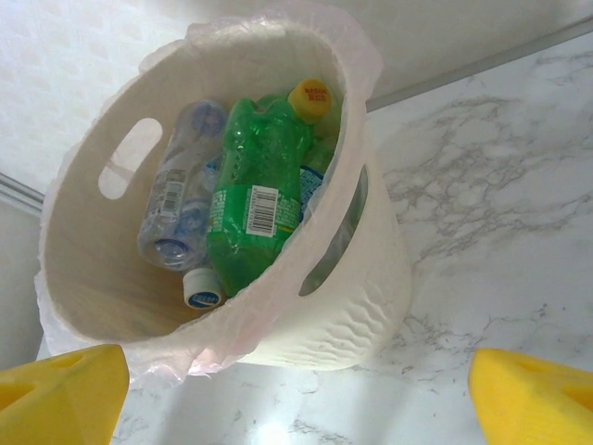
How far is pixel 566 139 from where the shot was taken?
435mm

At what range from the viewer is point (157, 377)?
7.85 inches

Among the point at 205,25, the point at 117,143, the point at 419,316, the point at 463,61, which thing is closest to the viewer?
the point at 205,25

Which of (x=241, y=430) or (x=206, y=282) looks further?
(x=241, y=430)

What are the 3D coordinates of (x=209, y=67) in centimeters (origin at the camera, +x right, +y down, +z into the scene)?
(-8.0, -14.6, 33.4)

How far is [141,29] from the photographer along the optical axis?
19.26 inches

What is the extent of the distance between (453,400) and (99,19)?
24.61 inches

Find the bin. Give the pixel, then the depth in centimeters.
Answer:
[352, 306], 27.6 centimeters

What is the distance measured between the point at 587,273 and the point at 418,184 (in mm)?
211

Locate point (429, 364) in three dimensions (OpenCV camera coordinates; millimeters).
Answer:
(145, 152, 395)

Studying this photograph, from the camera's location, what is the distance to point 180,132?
307 mm

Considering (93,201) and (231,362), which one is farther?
(93,201)

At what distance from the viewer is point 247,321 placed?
0.590 ft

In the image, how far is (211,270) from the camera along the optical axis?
29.9cm

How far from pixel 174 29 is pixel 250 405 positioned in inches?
20.04

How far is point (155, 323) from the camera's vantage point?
12.37 inches

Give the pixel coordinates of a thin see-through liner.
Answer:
(241, 324)

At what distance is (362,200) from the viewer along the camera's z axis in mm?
229

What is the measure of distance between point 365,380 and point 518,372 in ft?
1.23
